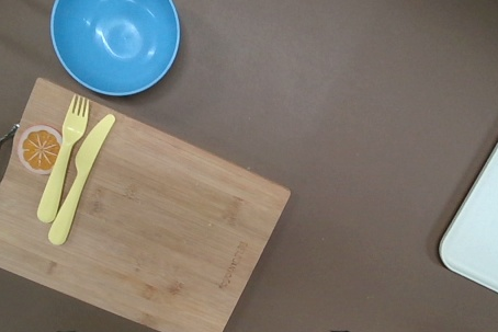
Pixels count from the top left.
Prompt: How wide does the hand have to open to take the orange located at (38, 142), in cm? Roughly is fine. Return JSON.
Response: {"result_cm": 5}

